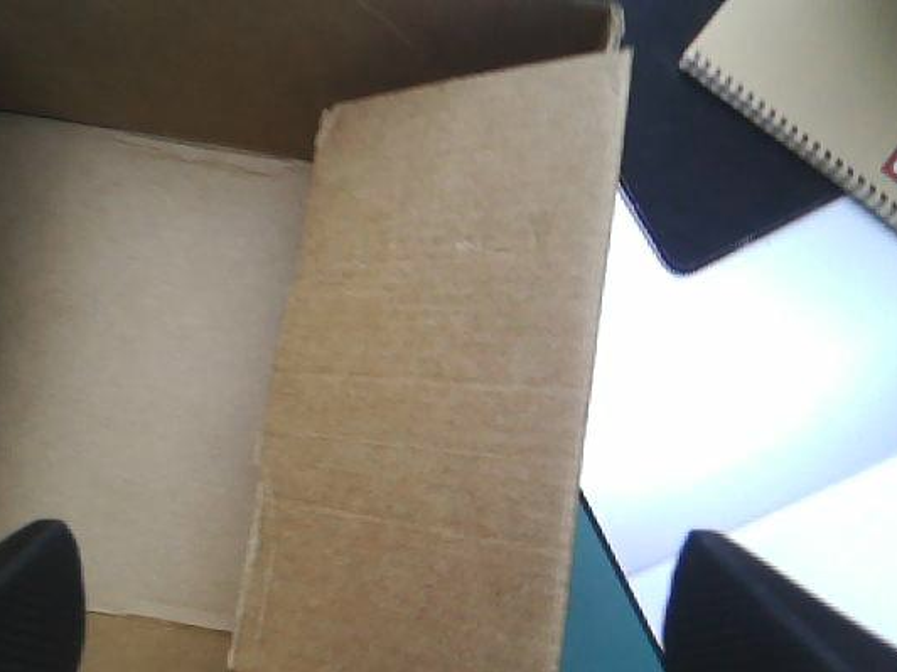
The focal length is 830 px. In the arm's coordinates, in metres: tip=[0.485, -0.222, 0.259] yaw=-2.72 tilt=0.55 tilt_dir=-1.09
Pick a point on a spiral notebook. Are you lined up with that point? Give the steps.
Spiral notebook: at (825, 101)
Going straight down, the gripper lands at: (383, 544)
Error right in the image: about 0.222 m
Error up in the image: about 0.229 m
Image right, in the arm's axes = (cos(yaw), sin(yaw)) = (cos(-2.72), sin(-2.72)) = (-0.912, -0.409)
Image up, in the arm's axes = (-sin(yaw), cos(yaw)) = (0.409, -0.912)
Move = error right * image right + error up * image up = 0.222 * (-0.912, -0.409) + 0.229 * (0.409, -0.912) = (-0.109, -0.300) m
Target = tip + move = (0.485, -0.222) + (-0.109, -0.300) = (0.376, -0.522) m
Distance to move = sqrt((-0.109)^2 + (-0.300)^2) = 0.319 m
Lined up (within 0.02 m)? 0.319 >= 0.02, so no
